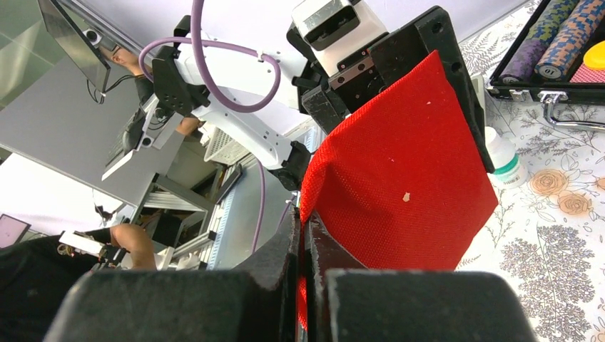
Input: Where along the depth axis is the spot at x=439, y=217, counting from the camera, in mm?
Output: 188 millimeters
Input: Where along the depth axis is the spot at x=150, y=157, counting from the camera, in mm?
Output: 2469 millimeters
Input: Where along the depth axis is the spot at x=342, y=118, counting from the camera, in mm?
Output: 264 millimeters
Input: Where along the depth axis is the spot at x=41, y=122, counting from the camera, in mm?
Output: 1972 millimeters
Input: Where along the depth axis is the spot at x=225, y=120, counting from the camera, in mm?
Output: 528 millimeters
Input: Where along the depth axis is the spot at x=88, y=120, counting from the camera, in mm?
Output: 2157 millimeters
